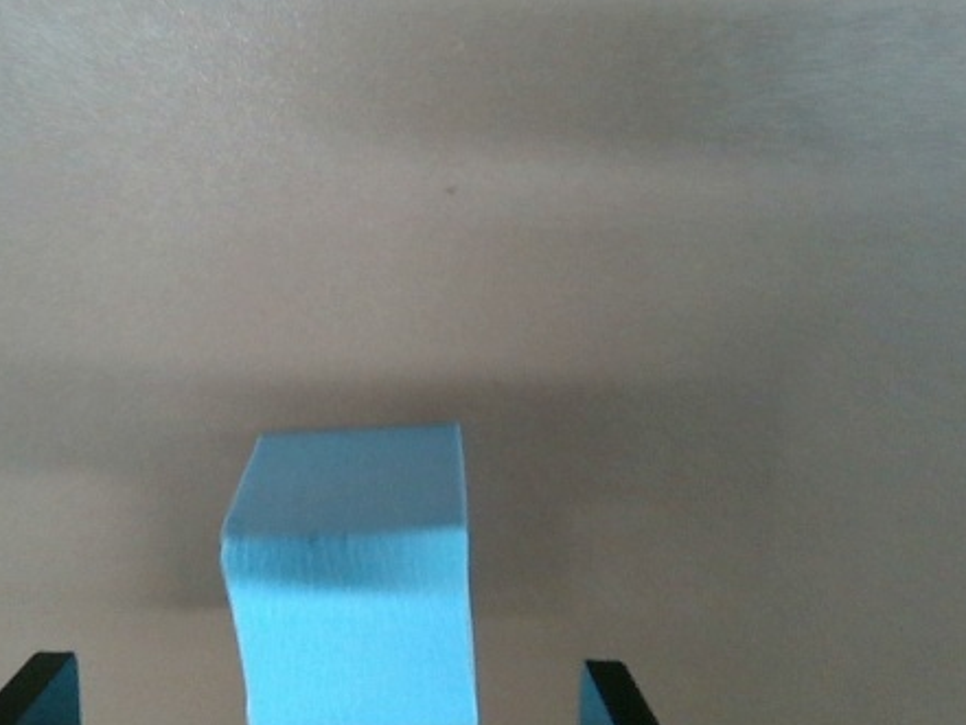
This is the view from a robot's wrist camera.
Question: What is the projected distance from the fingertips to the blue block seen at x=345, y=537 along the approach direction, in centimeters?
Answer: 2.1 centimeters

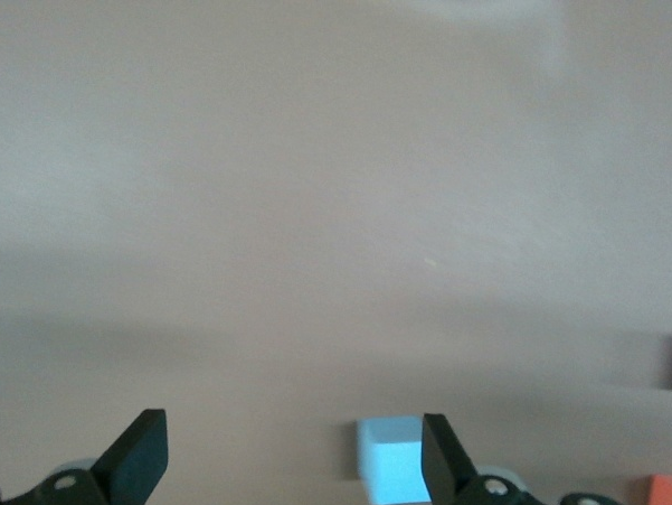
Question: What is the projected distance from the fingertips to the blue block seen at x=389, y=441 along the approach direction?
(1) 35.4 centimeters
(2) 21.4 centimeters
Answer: 2

